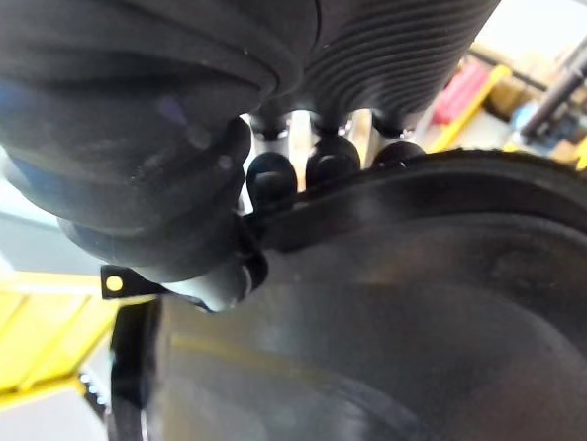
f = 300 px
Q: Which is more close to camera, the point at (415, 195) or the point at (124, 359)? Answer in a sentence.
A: Between the point at (415, 195) and the point at (124, 359), the one closer to the camera is the point at (415, 195).
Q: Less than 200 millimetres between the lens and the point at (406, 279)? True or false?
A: true
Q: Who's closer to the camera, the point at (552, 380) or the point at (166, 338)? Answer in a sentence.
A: From the camera's viewpoint, the closer of the point at (552, 380) and the point at (166, 338) is the point at (552, 380).
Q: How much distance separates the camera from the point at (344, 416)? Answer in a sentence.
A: Seen from the camera, the point at (344, 416) lies at a depth of 97 millimetres.
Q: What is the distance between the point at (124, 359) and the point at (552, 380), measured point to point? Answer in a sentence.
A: Going straight from the point at (124, 359) to the point at (552, 380) covers 152 millimetres.
